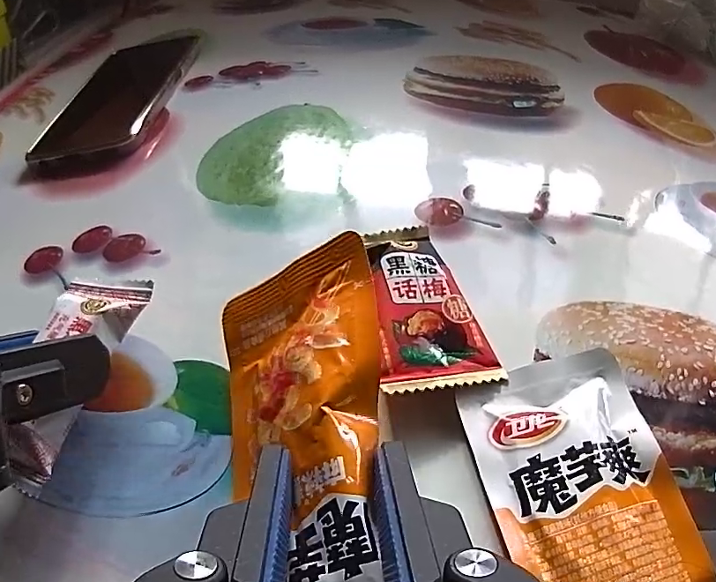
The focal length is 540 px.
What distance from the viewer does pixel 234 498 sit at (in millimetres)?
133

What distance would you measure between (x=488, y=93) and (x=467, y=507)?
233 mm

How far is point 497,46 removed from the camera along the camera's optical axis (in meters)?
0.341

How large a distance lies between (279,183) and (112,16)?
42.0 centimetres

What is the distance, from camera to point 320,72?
1.039ft

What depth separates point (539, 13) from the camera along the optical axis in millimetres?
396

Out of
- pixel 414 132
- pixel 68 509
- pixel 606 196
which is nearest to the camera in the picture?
pixel 68 509

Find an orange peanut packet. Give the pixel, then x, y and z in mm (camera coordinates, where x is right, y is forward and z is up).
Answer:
(307, 354), at (-13, 135, -16)

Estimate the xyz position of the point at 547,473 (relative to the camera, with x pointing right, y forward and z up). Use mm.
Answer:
(50, 131, -47)

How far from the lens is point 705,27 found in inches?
13.07

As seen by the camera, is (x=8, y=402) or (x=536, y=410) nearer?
(x=8, y=402)

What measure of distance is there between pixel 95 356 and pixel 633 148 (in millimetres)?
256

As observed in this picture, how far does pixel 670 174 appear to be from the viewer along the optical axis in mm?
230

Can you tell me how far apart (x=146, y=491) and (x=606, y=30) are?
0.445m

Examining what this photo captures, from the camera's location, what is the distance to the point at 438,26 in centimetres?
37.0

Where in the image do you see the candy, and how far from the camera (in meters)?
[95,312], 0.149 meters

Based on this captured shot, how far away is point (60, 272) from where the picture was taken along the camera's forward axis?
207 millimetres

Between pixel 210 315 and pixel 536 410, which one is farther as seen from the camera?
pixel 210 315

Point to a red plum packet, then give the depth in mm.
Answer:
(430, 319), 162 mm

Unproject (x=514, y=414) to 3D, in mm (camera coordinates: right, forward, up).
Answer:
(44, 145, -34)
